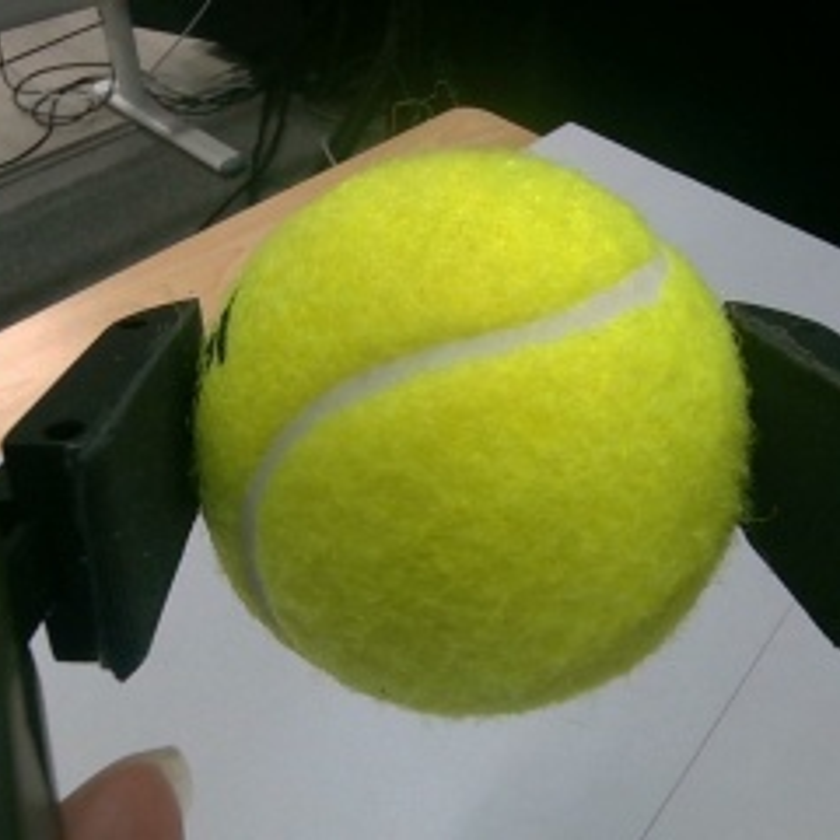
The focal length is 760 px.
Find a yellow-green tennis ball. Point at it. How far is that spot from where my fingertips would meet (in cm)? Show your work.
Where the fingertips would meet: at (443, 387), depth ≈ 10.8 cm
Yellow-green tennis ball: at (474, 428), depth ≈ 7.7 cm
Forward = object depth − fingertip depth = 7.7 − 10.8 = -3.1 cm
Right of the fingertips ≈ 0.2 cm
Down from the fingertips ≈ 0.5 cm
Total distance = √(forward² + right² + down²) = √((-3.1)² + 0.2² + 0.5²) = 3.1 cm
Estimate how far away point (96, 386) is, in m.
0.09
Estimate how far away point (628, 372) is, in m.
0.08
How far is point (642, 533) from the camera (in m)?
0.08
